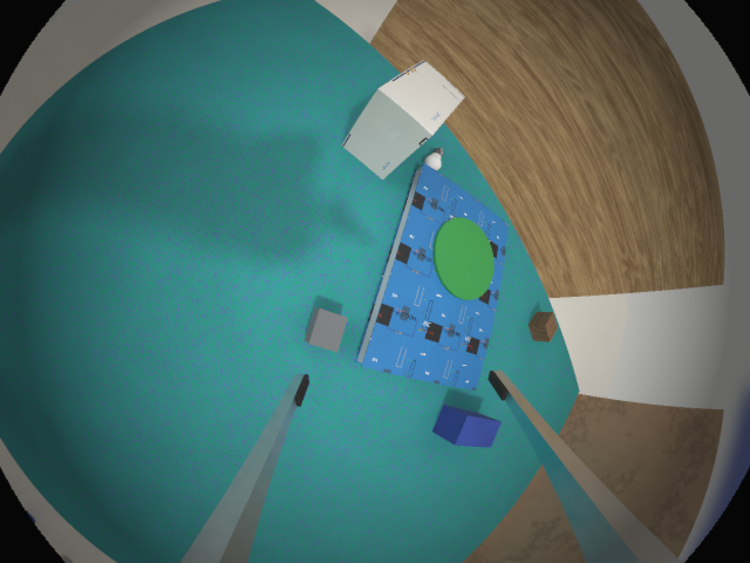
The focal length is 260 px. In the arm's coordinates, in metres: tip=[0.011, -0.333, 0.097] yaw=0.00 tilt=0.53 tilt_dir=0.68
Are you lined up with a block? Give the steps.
Block: at (326, 330)
Where the gripper would land: (324, 340)
Offset right in the image ≈ 0.002 m
Offset up in the image ≈ 0.008 m
Image right, in the arm's axes = (cos(yaw), sin(yaw)) = (cos(0.00), sin(0.00)) = (1.000, 0.000)
Image up, in the arm's axes = (-sin(yaw), cos(yaw)) = (0.000, 1.000)
Move = offset right × image right + offset up × image up = 0.002 × (1.000, 0.000) + 0.008 × (0.000, 1.000) = (0.002, 0.008) m
Goal = tip + move = (0.011, -0.333) + (0.002, 0.008) = (0.013, -0.325) m
Length of the move = √(0.002² + 0.008²) = 0.008 m
Lined up (within 0.02 m)? 0.008 < 0.02, so yes
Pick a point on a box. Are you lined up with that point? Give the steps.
Box: at (402, 117)
Where the gripper would land: (324, 340)
Offset right in the image ≈ 0.039 m
Offset up in the image ≈ 0.169 m
Image right, in the arm's axes = (cos(yaw), sin(yaw)) = (cos(0.00), sin(0.00)) = (1.000, 0.000)
Image up, in the arm's axes = (-sin(yaw), cos(yaw)) = (0.000, 1.000)
Move = offset right × image right + offset up × image up = 0.039 × (1.000, 0.000) + 0.169 × (0.000, 1.000) = (0.039, 0.169) m
Goal = tip + move = (0.011, -0.333) + (0.039, 0.169) = (0.050, -0.164) m
Length of the move = √(0.039² + 0.169²) = 0.173 m
Lined up (within 0.02 m)? 0.173 ≥ 0.02, so no
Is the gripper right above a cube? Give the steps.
Cube: at (543, 326)
Where the gripper would land: (324, 340)
Offset right in the image ≈ 0.305 m
Offset up in the image ≈ -0.008 m, after correcting for the viewing angle (in raw pixels, the point is above the landing spot)
Image right, in the arm's axes = (cos(yaw), sin(yaw)) = (cos(0.00), sin(0.00)) = (1.000, 0.000)
Image up, in the arm's axes = (-sin(yaw), cos(yaw)) = (0.000, 1.000)
Move = offset right × image right + offset up × image up = 0.305 × (1.000, 0.000) + (-0.008) × (0.000, 1.000) = (0.305, -0.008) m
Goal = tip + move = (0.011, -0.333) + (0.305, -0.008) = (0.316, -0.341) m
Length of the move = √(0.305² + (-0.008)²) = 0.305 m
Lined up (within 0.02 m)? 0.305 ≥ 0.02, so no
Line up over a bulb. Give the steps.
Bulb: at (435, 158)
Where the gripper would land: (324, 340)
Offset right in the image ≈ 0.118 m
Offset up in the image ≈ 0.187 m
Image right, in the arm's axes = (cos(yaw), sin(yaw)) = (cos(0.00), sin(0.00)) = (1.000, 0.000)
Image up, in the arm's axes = (-sin(yaw), cos(yaw)) = (0.000, 1.000)
Move = offset right × image right + offset up × image up = 0.118 × (1.000, 0.000) + 0.187 × (0.000, 1.000) = (0.118, 0.187) m
Goal = tip + move = (0.011, -0.333) + (0.118, 0.187) = (0.129, -0.146) m
Length of the move = √(0.118² + 0.187²) = 0.221 m
Lined up before the move (within 0.02 m)? 0.221 ≥ 0.02, so no
